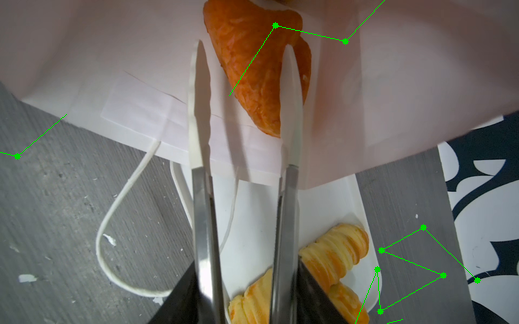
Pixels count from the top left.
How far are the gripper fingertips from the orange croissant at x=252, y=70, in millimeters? 119 millimetres.
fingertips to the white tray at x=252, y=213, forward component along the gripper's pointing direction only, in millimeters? 105 millimetres.
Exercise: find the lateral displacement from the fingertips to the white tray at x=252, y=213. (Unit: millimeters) Right by 8 millimetres.
